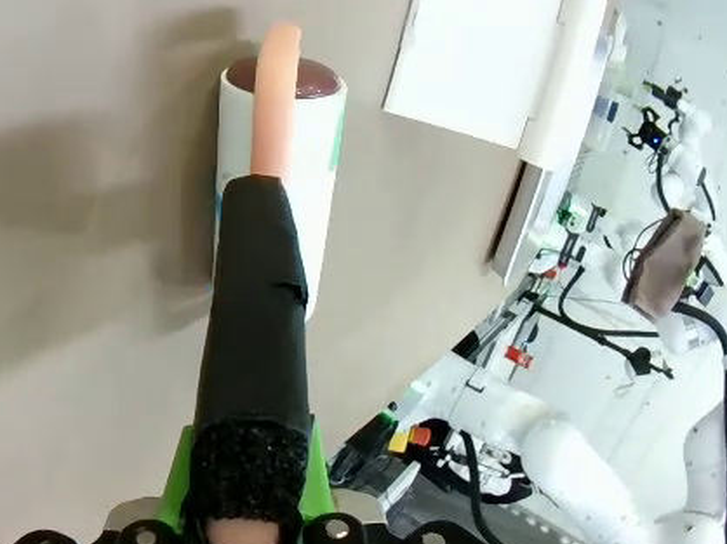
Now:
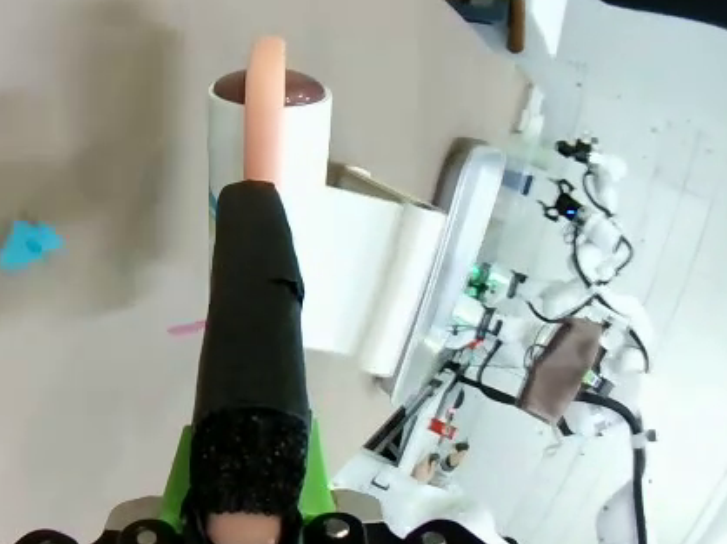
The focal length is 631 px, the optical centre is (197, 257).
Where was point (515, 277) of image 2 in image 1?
[595, 210]
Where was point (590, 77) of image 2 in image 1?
[672, 16]
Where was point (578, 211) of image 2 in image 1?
[663, 139]
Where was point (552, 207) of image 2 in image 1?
[636, 135]
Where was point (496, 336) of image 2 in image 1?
[579, 262]
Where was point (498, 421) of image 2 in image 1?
[567, 362]
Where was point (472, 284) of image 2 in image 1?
[554, 210]
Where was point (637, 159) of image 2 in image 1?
[717, 105]
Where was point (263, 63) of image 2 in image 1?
moved
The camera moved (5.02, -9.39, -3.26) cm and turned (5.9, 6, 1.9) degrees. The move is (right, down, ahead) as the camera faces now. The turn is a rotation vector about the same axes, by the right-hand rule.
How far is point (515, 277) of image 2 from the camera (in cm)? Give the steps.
Match in image 1: (595, 210)
Lens distortion: too large to triangulate
Estimated depth ~ 268.2 cm
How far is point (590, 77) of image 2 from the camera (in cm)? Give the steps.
Match in image 1: (672, 16)
Lens distortion: too large to triangulate
Estimated depth ~ 301.1 cm
